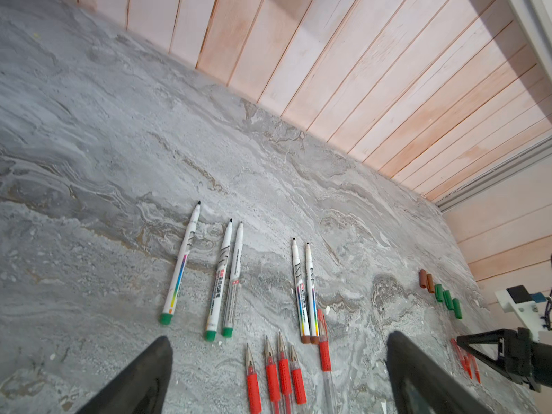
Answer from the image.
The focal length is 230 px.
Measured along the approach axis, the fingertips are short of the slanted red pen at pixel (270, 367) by 8.4 cm.
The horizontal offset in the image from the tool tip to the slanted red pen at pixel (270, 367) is 0.9 cm to the left.
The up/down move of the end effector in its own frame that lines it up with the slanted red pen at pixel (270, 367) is 15.4 cm down.
